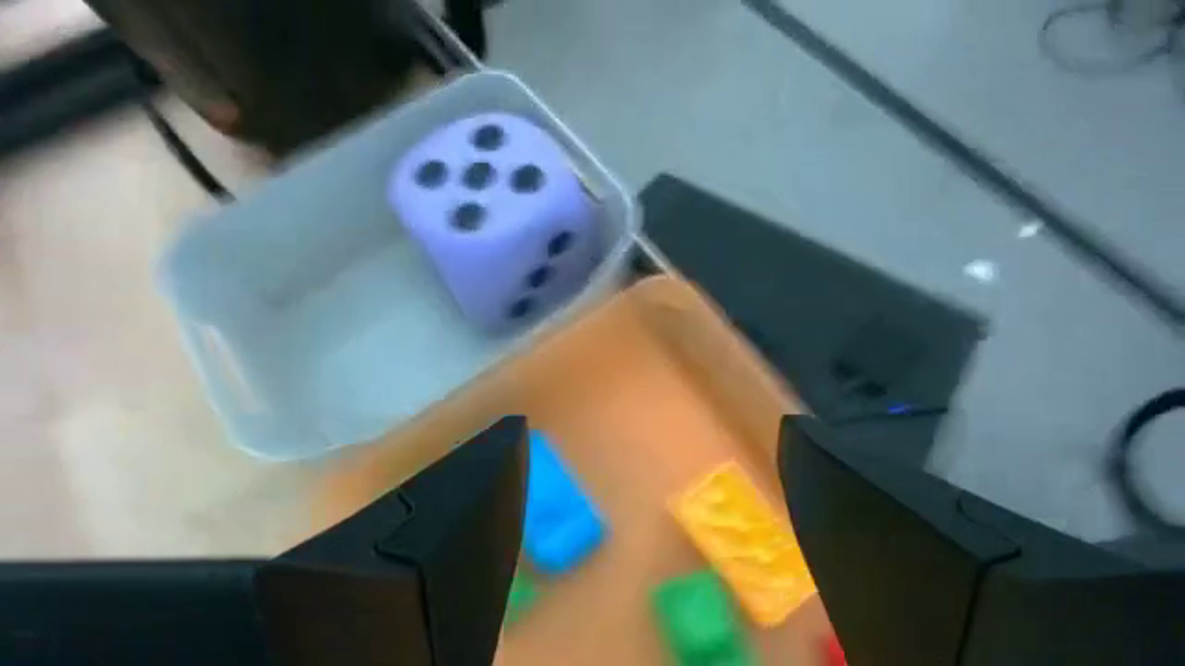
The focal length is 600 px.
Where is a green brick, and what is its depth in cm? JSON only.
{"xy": [693, 604], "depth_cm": 24.7}
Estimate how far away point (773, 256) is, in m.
0.761
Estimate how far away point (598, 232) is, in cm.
29.3
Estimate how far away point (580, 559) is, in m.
0.282
